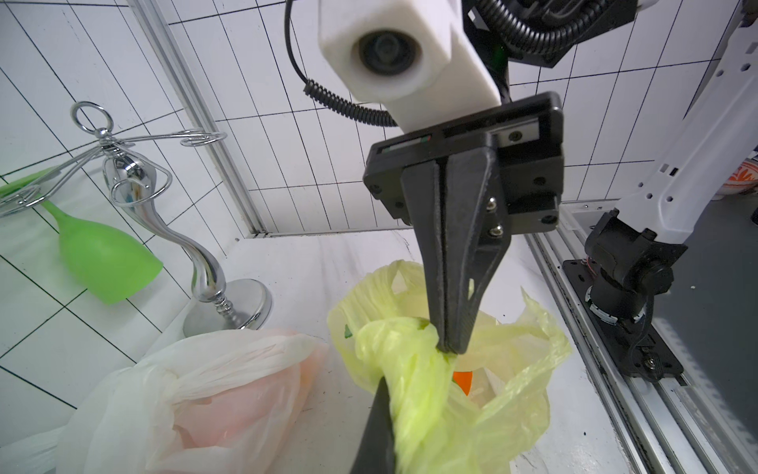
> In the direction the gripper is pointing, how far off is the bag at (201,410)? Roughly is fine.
0.11 m.
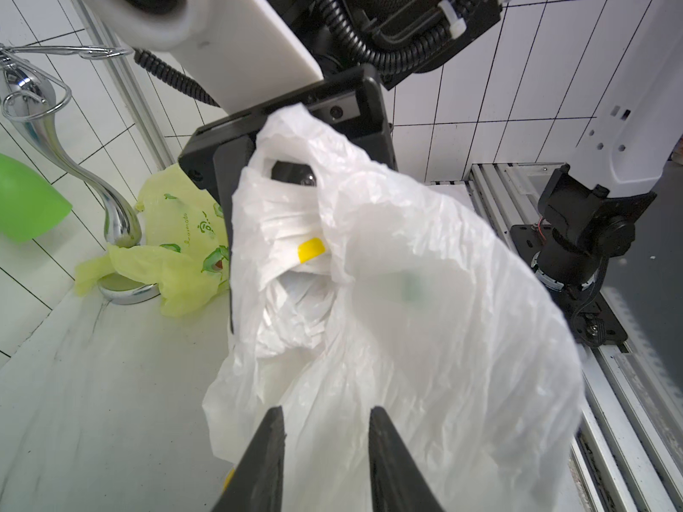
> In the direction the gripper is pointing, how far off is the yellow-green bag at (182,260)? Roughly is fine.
0.28 m.
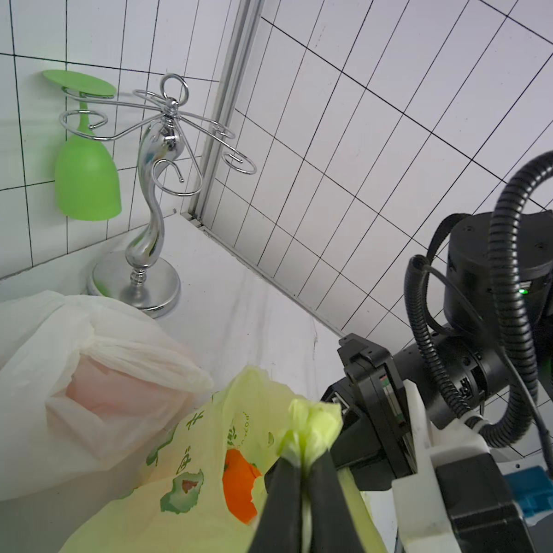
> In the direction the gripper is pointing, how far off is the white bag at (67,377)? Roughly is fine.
0.19 m.
